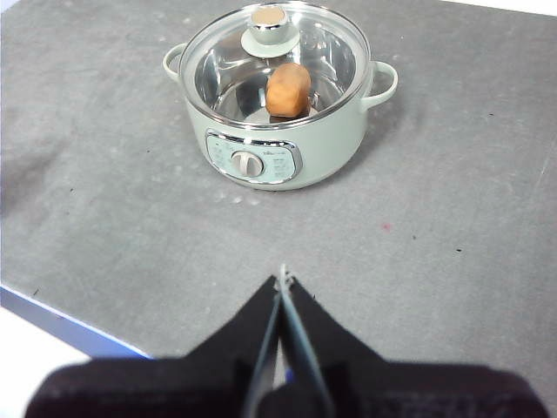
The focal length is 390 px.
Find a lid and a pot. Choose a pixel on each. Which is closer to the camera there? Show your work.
Lid: at (223, 76), depth ≈ 55.6 cm
Pot: at (264, 151), depth ≈ 44.7 cm
Comparison: 44.7 < 55.6
Closer: pot
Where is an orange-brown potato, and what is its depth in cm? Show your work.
Position in the image: (289, 83)
Edge pixels: (284, 117), (291, 62)
Apparent size = √((291 - 284)² + (117 - 62)²) = 55 px
Real size ≈ 7.4 cm
Distance = focal length × real size / apparent size = 390 × 7.4 / 55 = 52.5 cm
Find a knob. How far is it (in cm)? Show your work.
Position in the image: (246, 163)
Edge pixels: (236, 152), (259, 174)
Apparent size = √((259 - 236)² + (174 - 152)²) = 32 px
Real size ≈ 3.9 cm
Distance = focal length × real size / apparent size = 390 × 3.9 / 32 = 47.5 cm
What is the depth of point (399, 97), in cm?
61.9
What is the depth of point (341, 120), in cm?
45.3
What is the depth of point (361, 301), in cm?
44.9
